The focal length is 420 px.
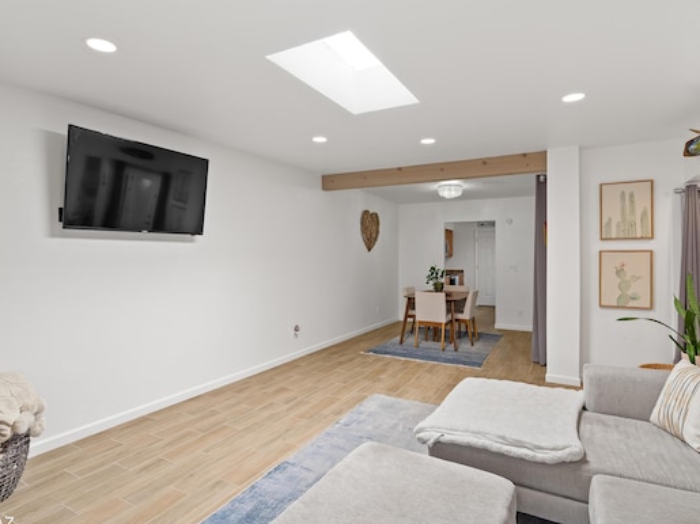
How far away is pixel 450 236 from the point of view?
10419mm

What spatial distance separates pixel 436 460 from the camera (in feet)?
5.84

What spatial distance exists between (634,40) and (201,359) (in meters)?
3.87

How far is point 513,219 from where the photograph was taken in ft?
25.4

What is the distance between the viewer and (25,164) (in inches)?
101

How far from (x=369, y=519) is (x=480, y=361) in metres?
4.15

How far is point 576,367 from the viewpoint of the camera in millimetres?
4249

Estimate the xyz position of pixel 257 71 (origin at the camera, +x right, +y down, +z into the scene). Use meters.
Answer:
(-0.55, -1.12, 2.41)

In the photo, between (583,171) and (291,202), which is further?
(291,202)

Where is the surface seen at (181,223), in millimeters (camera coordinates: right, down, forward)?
(-1440, -331, 3479)

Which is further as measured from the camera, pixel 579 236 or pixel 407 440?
pixel 579 236

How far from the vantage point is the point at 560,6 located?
5.99ft

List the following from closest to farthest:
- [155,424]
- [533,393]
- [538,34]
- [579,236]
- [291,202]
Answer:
[538,34], [533,393], [155,424], [579,236], [291,202]

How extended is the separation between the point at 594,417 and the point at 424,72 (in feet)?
7.06

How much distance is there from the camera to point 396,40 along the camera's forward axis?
2.10 metres

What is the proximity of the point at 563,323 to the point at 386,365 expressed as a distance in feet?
6.35

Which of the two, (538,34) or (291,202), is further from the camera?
(291,202)

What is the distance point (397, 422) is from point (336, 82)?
8.41ft

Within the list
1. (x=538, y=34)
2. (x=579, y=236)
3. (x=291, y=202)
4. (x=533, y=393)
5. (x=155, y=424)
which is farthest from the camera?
(x=291, y=202)

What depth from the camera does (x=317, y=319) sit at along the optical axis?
5.70m

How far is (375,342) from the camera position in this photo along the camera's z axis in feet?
20.5

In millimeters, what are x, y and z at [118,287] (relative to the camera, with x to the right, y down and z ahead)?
(-1792, 194, 3142)

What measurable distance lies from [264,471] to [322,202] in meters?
3.88
